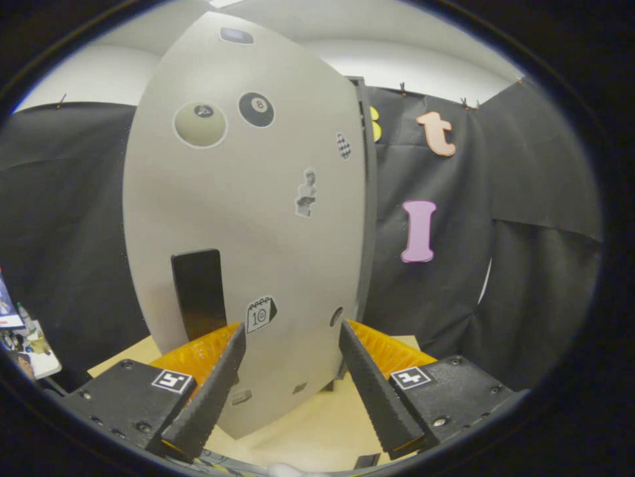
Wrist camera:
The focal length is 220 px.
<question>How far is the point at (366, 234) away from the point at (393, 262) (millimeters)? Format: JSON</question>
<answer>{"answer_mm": 674}</answer>
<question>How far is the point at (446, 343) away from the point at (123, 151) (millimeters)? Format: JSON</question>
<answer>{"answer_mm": 2362}</answer>
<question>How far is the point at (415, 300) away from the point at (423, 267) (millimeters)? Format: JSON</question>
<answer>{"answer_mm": 213}</answer>
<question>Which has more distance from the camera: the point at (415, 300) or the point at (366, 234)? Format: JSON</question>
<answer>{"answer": "point at (415, 300)"}</answer>
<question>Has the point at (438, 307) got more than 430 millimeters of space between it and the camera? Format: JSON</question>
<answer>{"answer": true}</answer>
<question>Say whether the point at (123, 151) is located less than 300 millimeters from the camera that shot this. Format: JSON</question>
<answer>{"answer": false}</answer>
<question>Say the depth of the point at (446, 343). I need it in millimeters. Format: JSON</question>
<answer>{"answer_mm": 1046}</answer>
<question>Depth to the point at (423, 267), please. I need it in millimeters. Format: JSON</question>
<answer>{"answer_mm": 1009}</answer>
